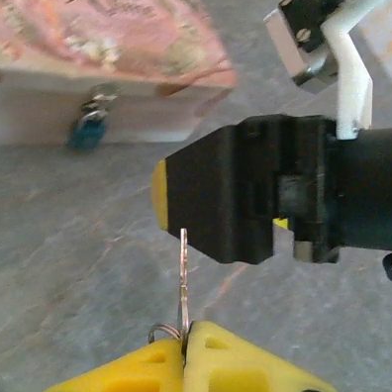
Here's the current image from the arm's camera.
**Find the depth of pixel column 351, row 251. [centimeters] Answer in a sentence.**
Pixel column 351, row 251 has a depth from the camera of 44.8 centimeters.

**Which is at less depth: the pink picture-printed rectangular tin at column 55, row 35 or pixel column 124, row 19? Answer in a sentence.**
Depth-wise, of the pink picture-printed rectangular tin at column 55, row 35 and pixel column 124, row 19, the nearer is the pink picture-printed rectangular tin at column 55, row 35.

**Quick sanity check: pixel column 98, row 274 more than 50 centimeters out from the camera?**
No

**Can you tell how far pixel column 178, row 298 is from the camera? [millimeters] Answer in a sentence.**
The camera is separated from pixel column 178, row 298 by 307 millimeters.

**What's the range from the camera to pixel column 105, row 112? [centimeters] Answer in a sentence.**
The z-distance from the camera to pixel column 105, row 112 is 28.4 centimeters.

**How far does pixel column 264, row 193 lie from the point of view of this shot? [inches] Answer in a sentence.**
The distance between the lens and pixel column 264, row 193 is 6.4 inches.

